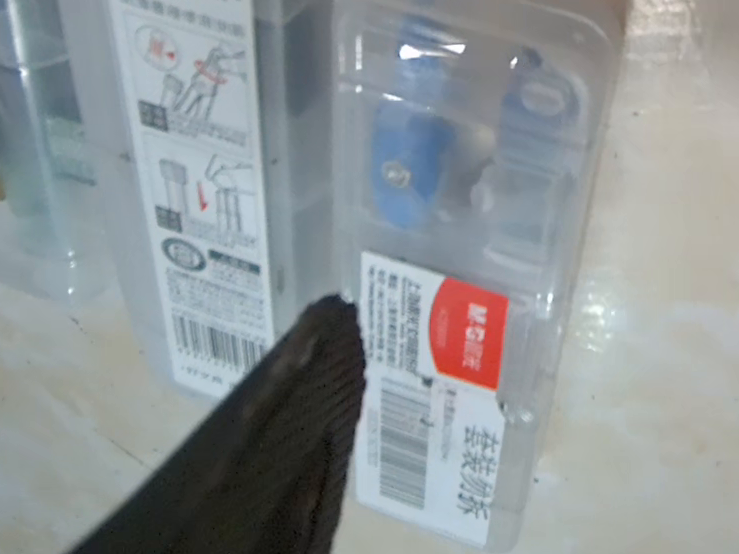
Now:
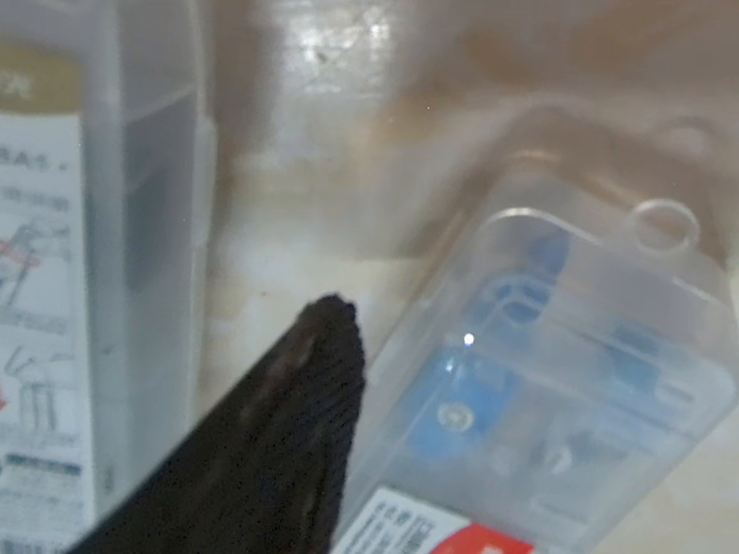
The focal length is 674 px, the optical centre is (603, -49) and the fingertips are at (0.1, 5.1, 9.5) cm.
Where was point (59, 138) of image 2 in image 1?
out of view
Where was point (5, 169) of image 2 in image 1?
out of view
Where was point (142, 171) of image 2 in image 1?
[294, 7]
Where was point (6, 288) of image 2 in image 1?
[204, 102]
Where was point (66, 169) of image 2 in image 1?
out of view
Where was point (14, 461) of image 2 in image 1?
[214, 257]
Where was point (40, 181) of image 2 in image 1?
[223, 9]
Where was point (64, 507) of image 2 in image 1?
[250, 303]
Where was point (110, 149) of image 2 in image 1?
out of view
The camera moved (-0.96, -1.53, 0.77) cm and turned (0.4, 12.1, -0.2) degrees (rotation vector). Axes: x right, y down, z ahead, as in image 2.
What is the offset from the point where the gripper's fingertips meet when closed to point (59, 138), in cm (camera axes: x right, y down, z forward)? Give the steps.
In image 1: out of view, so can't triangulate
Depth by eye ≈ 7.5 cm
Right of the camera = (x - centre x) × depth / focal length = (59 - 603) × 7.5 / 674 = -6.1 cm
Down from the camera = (y - centre y) × depth / focal length = (138 - (-49)) × 7.5 / 674 = 2.1 cm
From the fingertips = (right, down, depth) - fingertips = (-6.1, 2.1, 7.5) - (0.1, 5.1, 9.5) = (-6.2, -3.0, -2.0) cm
If I closed now, would that point be between the fingertips? no
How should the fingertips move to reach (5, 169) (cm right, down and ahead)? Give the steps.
In image 1: out of view, so can't triangulate
Depth by eye ≈ 7.7 cm
Right of the camera ≈ -6.8 cm
Down from the camera ≈ 2.3 cm
From the fingertips = (right, down, depth) - fingertips = (-6.8, 2.3, 7.7) - (0.1, 5.1, 9.5) = (-6.9, -2.8, -1.8) cm
If I closed now, would that point be between the fingertips? no
